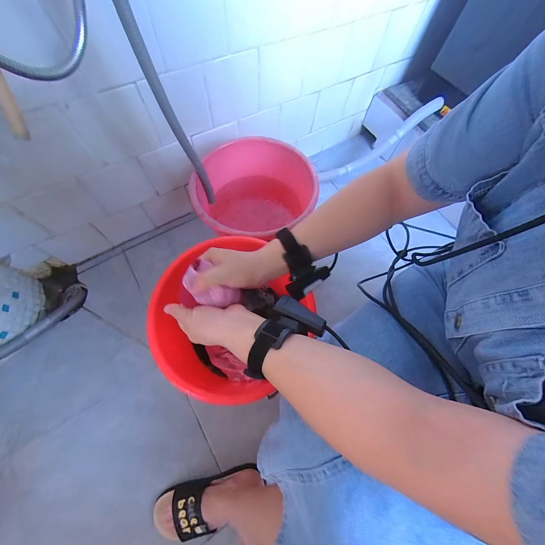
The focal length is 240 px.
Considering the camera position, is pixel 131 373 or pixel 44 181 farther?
pixel 131 373

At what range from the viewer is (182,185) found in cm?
75.7

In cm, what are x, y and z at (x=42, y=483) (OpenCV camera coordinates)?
(-53.7, 49.3, 55.0)

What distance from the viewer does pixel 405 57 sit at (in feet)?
2.791

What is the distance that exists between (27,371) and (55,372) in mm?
73

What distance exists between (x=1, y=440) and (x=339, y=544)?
822 millimetres

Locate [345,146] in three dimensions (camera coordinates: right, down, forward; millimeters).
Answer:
(320, -555, 1040)

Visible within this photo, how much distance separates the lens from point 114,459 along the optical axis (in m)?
0.575

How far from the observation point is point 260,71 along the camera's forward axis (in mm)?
634

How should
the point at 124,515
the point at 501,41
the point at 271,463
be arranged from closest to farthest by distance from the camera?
the point at 271,463, the point at 124,515, the point at 501,41

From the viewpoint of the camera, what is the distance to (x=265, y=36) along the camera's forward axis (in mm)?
800

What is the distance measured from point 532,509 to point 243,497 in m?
0.490

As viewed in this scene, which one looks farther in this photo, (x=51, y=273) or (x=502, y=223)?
(x=51, y=273)

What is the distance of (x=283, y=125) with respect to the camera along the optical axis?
80.2 cm

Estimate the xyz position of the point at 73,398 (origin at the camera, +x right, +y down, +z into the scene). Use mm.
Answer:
(-521, 330, 619)

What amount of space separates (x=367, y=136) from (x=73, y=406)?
1.393 metres

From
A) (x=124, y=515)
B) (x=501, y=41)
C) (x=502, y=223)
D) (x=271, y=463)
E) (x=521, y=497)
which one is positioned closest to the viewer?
(x=521, y=497)

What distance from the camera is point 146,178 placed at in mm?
661

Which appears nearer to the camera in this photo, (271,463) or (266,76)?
(271,463)

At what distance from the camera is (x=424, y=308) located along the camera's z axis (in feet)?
1.060

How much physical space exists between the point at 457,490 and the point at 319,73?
94.2 cm

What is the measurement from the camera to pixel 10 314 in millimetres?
629

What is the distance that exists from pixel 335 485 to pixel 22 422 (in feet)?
2.611
